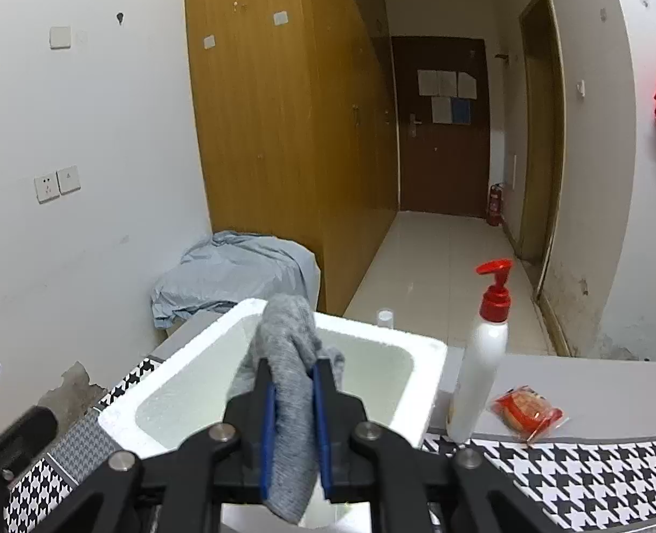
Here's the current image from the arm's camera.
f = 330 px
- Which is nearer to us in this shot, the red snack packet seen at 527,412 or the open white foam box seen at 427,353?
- Should be the open white foam box.
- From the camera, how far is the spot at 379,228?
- Close to 273.6 centimetres.
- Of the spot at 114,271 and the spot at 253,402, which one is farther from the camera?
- Looks like the spot at 114,271.
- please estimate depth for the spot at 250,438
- Close to 7.2 centimetres.
